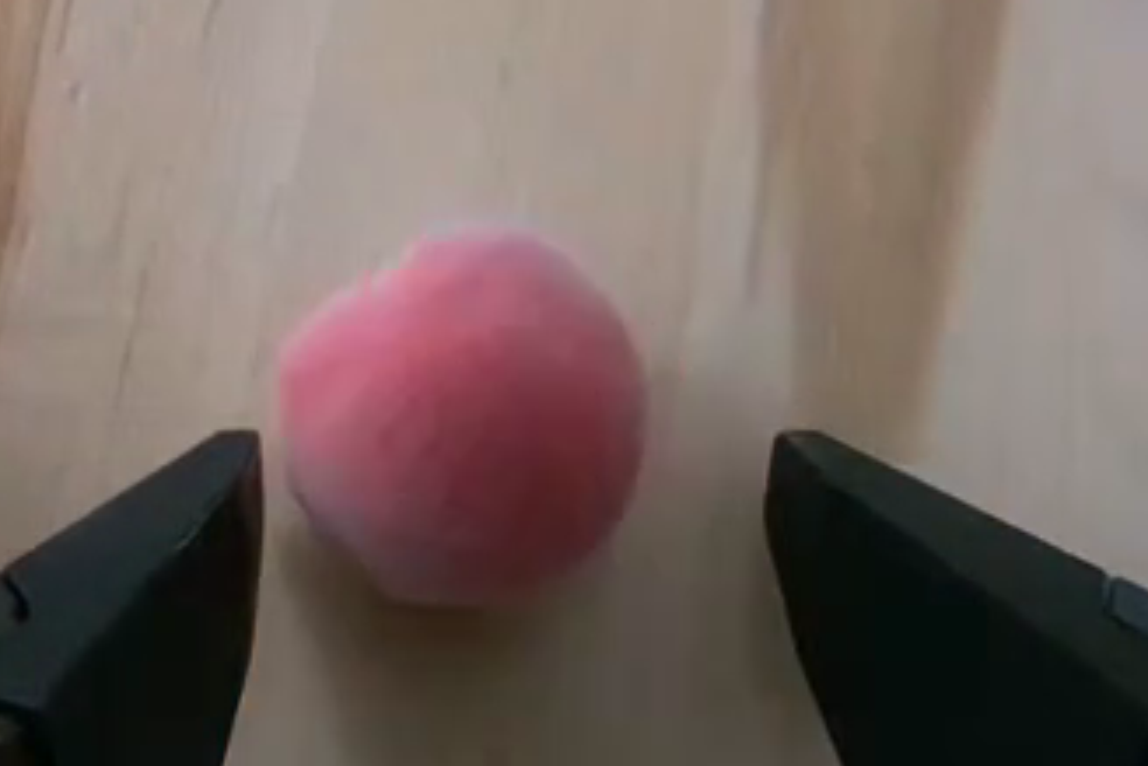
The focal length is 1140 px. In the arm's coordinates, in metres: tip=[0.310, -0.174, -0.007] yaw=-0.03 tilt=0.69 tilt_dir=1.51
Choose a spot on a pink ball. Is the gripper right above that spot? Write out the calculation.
Pink ball: at (446, 417)
Spot straight below the gripper: (538, 490)
Error right in the image: about -0.009 m
Error up in the image: about 0.006 m
Image right, in the arm's axes = (cos(yaw), sin(yaw)) = (cos(-0.03), sin(-0.03)) = (1.000, -0.030)
Image up, in the arm's axes = (-sin(yaw), cos(yaw)) = (0.030, 1.000)
Move = error right * image right + error up * image up = -0.009 * (1.000, -0.030) + 0.006 * (0.030, 1.000) = (-0.009, 0.006) m
Target = tip + move = (0.310, -0.174) + (-0.009, 0.006) = (0.301, -0.168) m
Length of the move = sqrt((-0.009)^2 + 0.006^2) = 0.011 m
Lined up (within 0.02 m)? 0.011 < 0.02, so yes
